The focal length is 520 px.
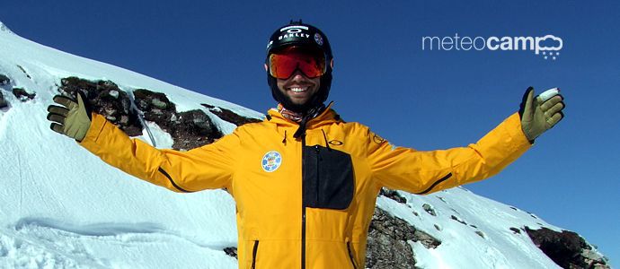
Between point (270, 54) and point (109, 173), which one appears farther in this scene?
point (109, 173)

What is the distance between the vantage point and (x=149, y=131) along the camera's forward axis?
2064cm

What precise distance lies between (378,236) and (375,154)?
1775 centimetres

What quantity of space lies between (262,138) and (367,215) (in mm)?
858

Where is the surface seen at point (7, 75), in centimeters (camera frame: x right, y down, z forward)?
(-1084, -211, 1877)

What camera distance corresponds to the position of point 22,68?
20469mm

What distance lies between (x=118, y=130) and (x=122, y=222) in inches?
427

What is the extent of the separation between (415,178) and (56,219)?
1119cm

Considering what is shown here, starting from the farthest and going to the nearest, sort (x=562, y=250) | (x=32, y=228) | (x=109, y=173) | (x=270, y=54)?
(x=562, y=250)
(x=109, y=173)
(x=32, y=228)
(x=270, y=54)

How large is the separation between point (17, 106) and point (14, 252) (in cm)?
928

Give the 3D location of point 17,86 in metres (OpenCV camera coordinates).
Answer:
(-10.26, -1.69, 18.36)

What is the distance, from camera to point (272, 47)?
12.2 feet

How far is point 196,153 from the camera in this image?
11.6 feet

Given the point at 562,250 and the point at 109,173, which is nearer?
the point at 109,173

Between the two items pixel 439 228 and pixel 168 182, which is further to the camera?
pixel 439 228

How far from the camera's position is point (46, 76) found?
2056 centimetres

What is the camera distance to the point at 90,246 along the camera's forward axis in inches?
456

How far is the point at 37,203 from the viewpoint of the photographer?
12.6 meters

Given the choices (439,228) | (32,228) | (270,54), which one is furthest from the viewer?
(439,228)

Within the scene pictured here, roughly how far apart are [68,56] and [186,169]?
30.7 metres

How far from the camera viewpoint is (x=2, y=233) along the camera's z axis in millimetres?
10102

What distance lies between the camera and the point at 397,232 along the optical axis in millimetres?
21547

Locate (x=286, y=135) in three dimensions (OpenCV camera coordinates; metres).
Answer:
(-0.16, 0.01, 3.43)
